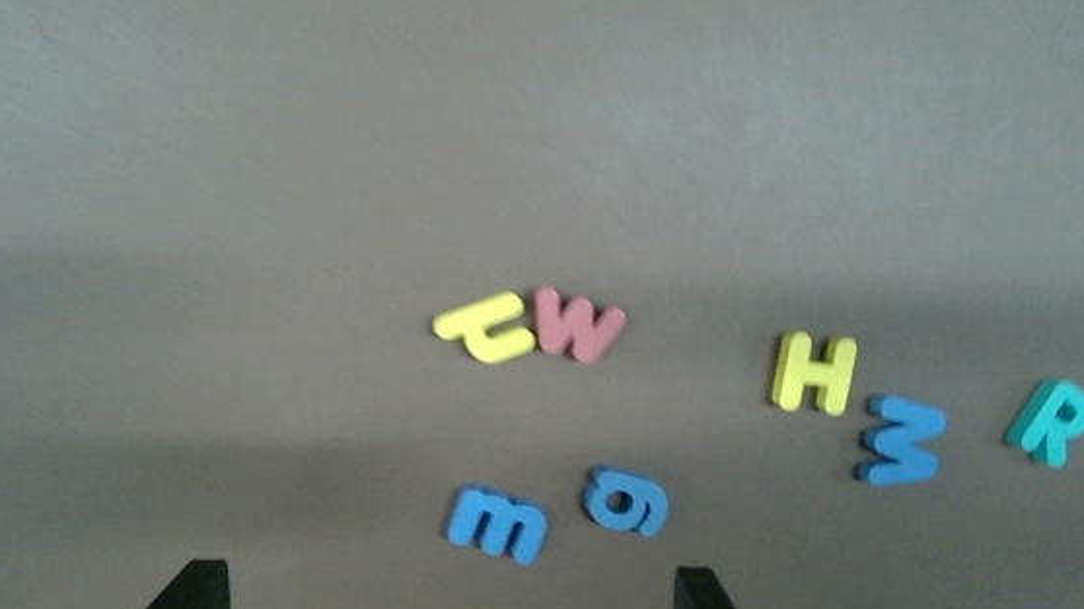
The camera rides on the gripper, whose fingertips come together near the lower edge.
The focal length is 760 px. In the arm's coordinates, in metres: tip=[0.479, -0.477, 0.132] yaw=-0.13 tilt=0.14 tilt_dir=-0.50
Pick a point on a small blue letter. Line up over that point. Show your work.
Small blue letter: at (491, 518)
Where the gripper would land: (430, 429)
Offset right in the picture ≈ 0.023 m
Offset up in the picture ≈ -0.036 m
Picture right, in the arm's axes = (cos(yaw), sin(yaw)) = (cos(-0.13), sin(-0.13)) = (0.992, -0.130)
Picture up, in the arm's axes = (-sin(yaw), cos(yaw)) = (0.130, 0.992)
Move = offset right × picture right + offset up × picture up = 0.023 × (0.992, -0.130) + (-0.036) × (0.130, 0.992) = (0.018, -0.039) m
Goal = tip + move = (0.479, -0.477) + (0.018, -0.039) = (0.497, -0.516) m
Distance to move = √(0.018² + (-0.039)²) = 0.043 m
Lined up before moving (within 0.02 m)? 0.043 ≥ 0.02, so no
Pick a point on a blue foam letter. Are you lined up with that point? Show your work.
Blue foam letter: at (643, 512)
Where the gripper would land: (430, 429)
Offset right in the picture ≈ 0.086 m
Offset up in the picture ≈ -0.039 m
Picture right, in the arm's axes = (cos(yaw), sin(yaw)) = (cos(-0.13), sin(-0.13)) = (0.992, -0.130)
Picture up, in the arm's axes = (-sin(yaw), cos(yaw)) = (0.130, 0.992)
Move = offset right × picture right + offset up × picture up = 0.086 × (0.992, -0.130) + (-0.039) × (0.130, 0.992) = (0.080, -0.050) m
Goal = tip + move = (0.479, -0.477) + (0.080, -0.050) = (0.559, -0.527) m
Distance to move = √(0.080² + (-0.050)²) = 0.094 m
Lined up (within 0.02 m)? 0.094 ≥ 0.02, so no
